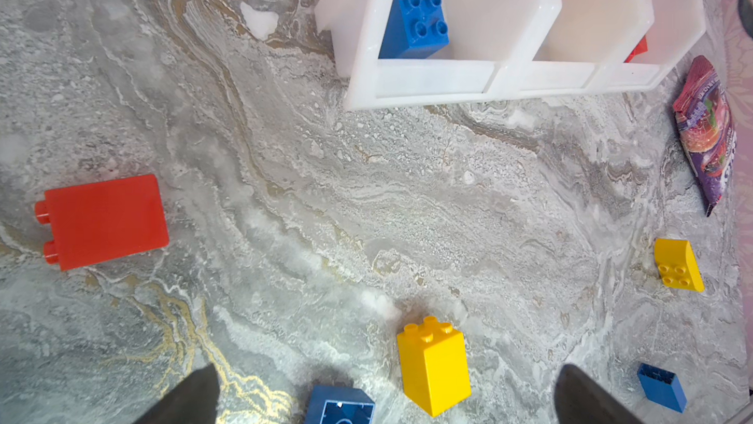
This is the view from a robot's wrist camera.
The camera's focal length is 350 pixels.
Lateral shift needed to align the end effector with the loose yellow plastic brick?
30 millimetres to the right
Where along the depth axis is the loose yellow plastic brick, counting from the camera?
approx. 211 millimetres
